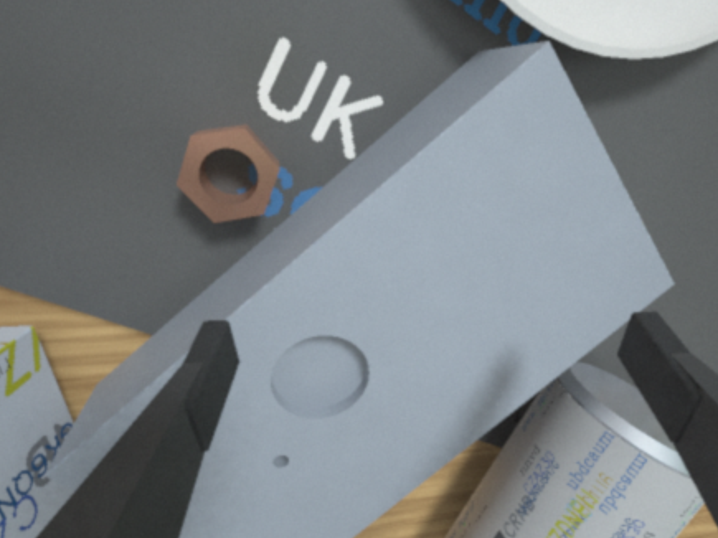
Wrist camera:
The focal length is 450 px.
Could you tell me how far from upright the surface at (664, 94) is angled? Approx. 90 degrees.
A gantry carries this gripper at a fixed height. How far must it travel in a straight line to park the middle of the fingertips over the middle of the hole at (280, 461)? Approx. 6.5cm.
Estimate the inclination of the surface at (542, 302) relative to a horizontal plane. Approx. 0 degrees.
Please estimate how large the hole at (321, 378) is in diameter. Approx. 2.9cm.
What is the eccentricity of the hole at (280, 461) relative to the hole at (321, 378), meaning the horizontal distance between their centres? Approx. 3.2cm.
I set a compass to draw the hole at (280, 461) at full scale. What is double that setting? Approx. 0.5cm.
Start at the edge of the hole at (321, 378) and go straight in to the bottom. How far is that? Approx. 0.5cm.
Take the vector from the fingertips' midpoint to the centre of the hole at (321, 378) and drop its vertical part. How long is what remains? Approx. 3.4cm.
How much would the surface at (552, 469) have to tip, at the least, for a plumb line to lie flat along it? Approx. 16 degrees.
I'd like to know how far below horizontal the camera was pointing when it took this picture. Approx. 66 degrees.
